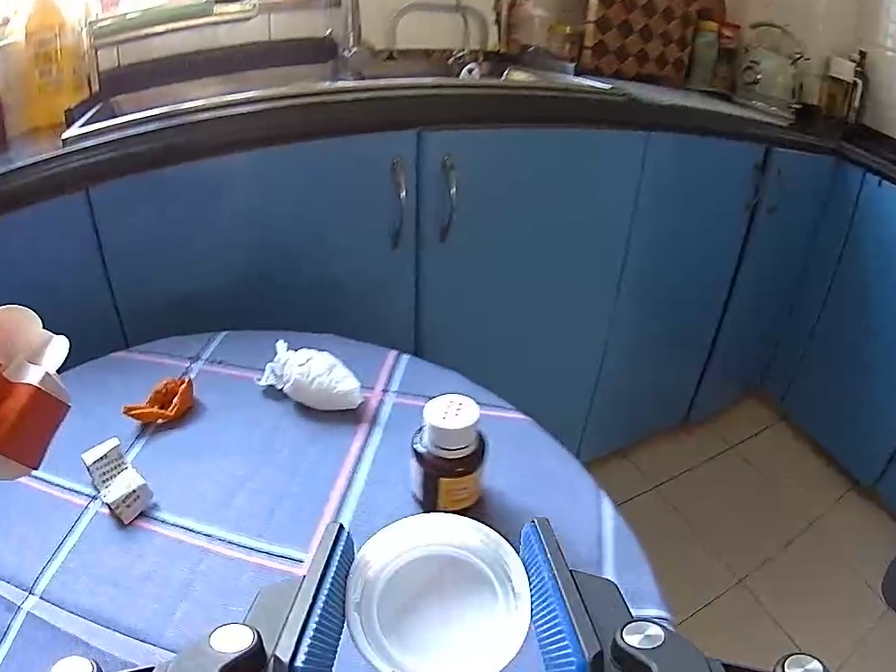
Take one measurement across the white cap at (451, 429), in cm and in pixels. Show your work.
Actual size ≈ 3.3 cm
Opposite edges: (451, 394), (451, 452)
Apparent size = 452 - 394 = 58 px
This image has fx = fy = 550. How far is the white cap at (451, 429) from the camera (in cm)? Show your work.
Distance from the camera = focal length * actual size / apparent size = 550 * 3.3 / 58 = 31.3 cm
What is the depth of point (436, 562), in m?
0.127
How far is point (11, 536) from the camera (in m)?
0.288
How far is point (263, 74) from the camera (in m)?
0.877
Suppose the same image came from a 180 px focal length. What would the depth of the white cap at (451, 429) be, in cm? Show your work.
Distance from the camera = focal length * actual size / apparent size = 180 * 3.3 / 58 = 10.2 cm
